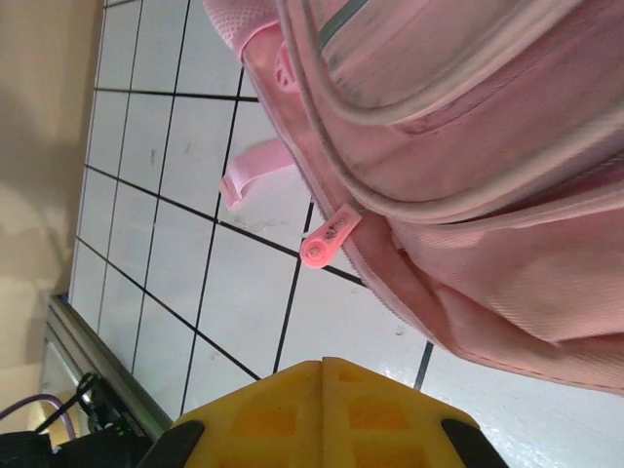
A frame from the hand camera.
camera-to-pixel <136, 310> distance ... 411 millimeters
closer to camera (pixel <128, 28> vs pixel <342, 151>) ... pixel <342, 151>
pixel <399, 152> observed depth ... 126 millimeters
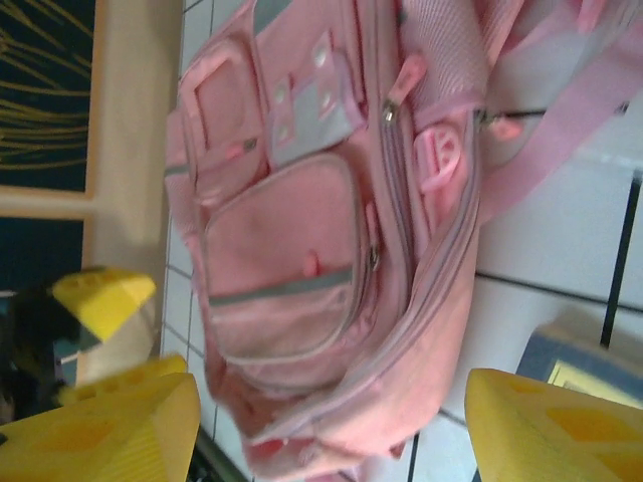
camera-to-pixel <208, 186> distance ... 413 millimeters
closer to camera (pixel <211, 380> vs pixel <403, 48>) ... pixel <403, 48>
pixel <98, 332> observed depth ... 287 millimeters
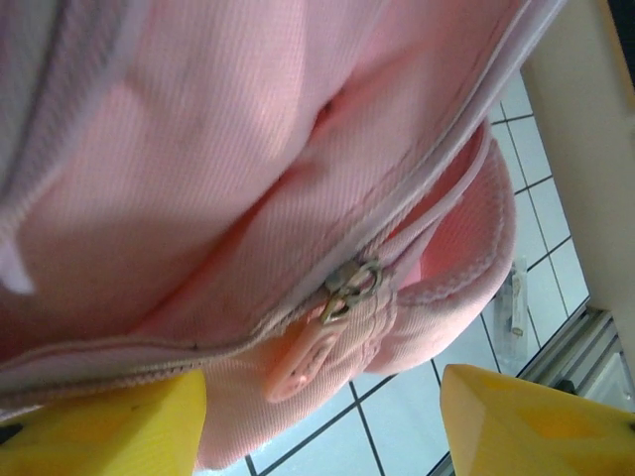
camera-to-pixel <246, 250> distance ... 82 millimeters
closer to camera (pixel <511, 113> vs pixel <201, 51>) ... pixel <201, 51>
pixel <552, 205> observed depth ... 596 millimeters
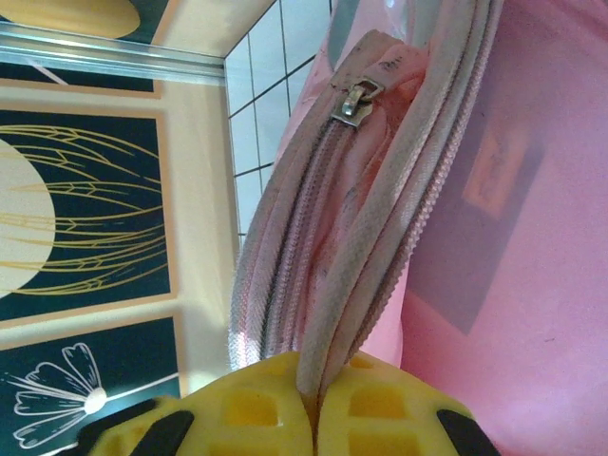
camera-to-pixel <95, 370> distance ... 608 millimeters
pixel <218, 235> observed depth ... 703 millimeters
